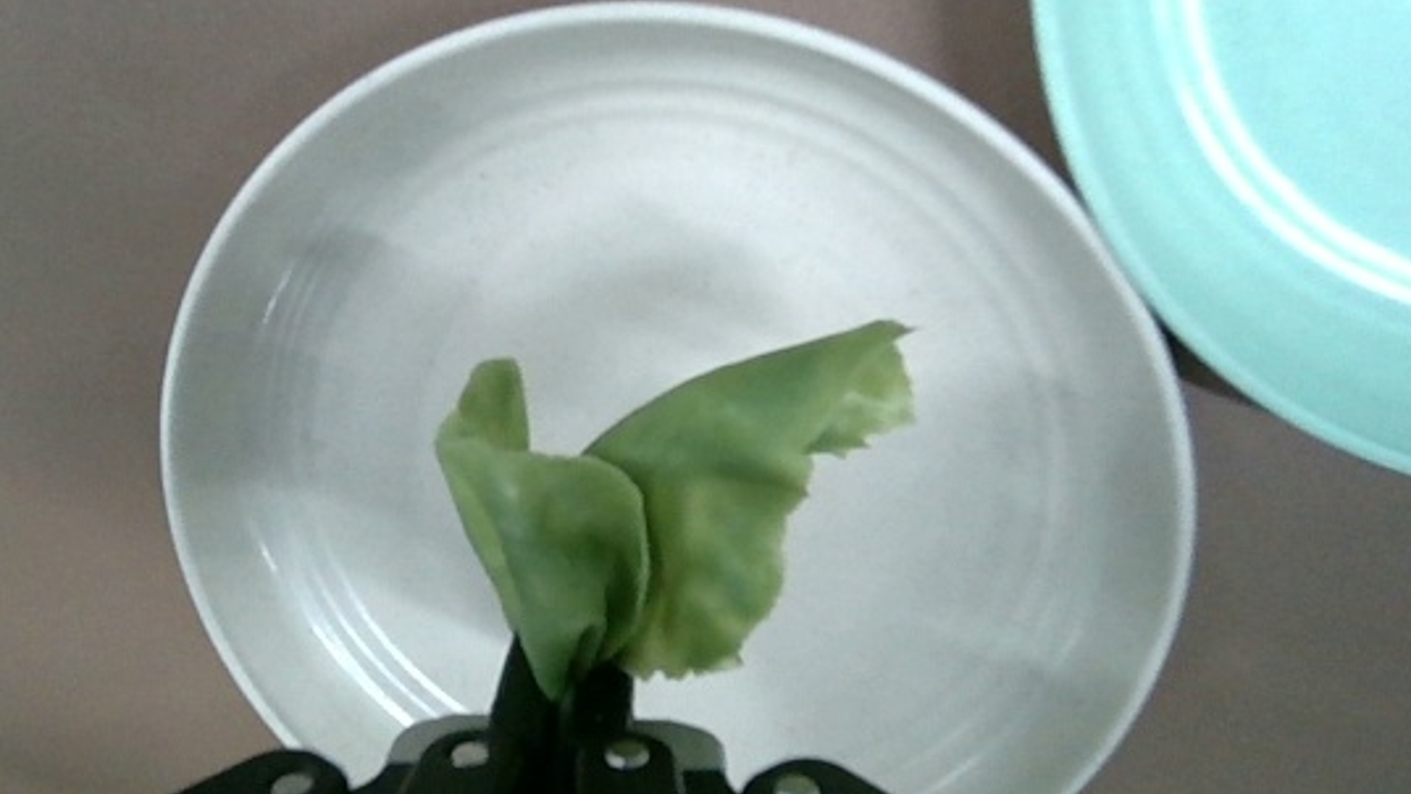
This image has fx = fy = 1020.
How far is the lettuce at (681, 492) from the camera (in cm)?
13.3
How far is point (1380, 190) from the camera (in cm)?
16.6
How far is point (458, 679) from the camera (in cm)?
23.7
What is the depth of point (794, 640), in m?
0.218
